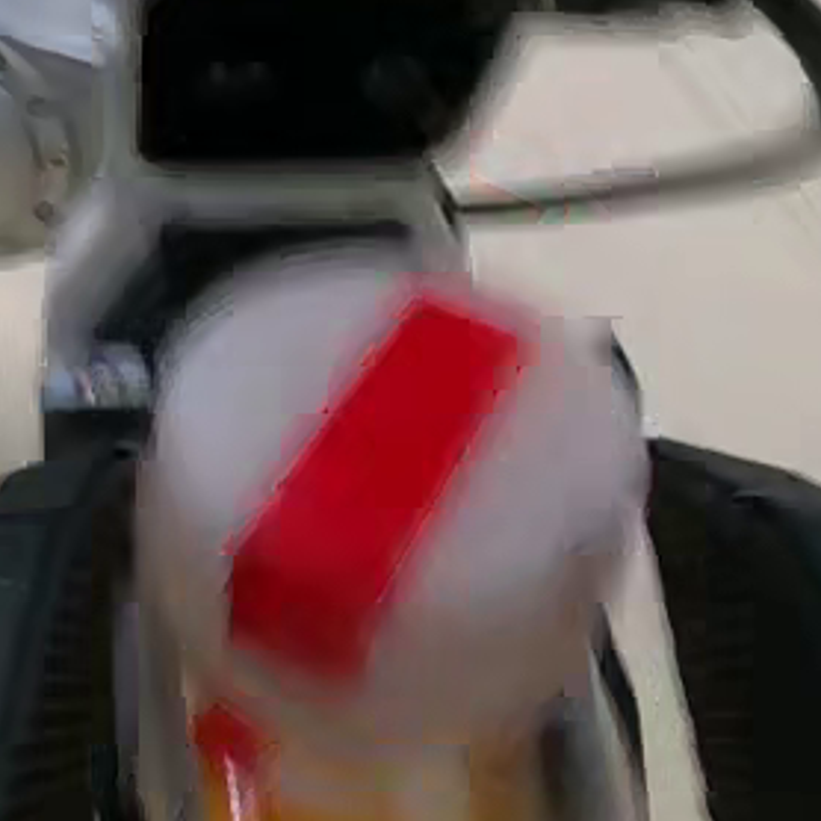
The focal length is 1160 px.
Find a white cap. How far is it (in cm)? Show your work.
Pixel: (394, 471)
Opposite edges: (150, 451), (619, 562)
Apparent size = sqrt((619 - 150)^2 + (562 - 451)^2) = 482 px
Actual size ≈ 3.6 cm
Distance from the camera = focal length * actual size / apparent size = 1160 * 3.6 / 482 = 8.7 cm
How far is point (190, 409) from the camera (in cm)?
9.0
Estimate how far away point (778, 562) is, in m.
0.076
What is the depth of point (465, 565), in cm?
8.0
